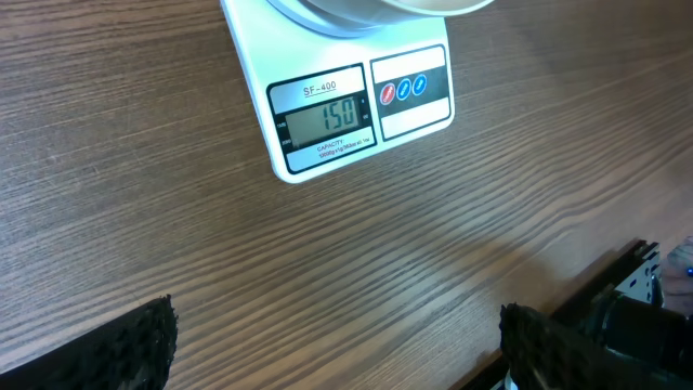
gripper lateral delta to the scale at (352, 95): 3 mm to the right
the scale offset above or below gripper aim (wrist camera): 31 mm up
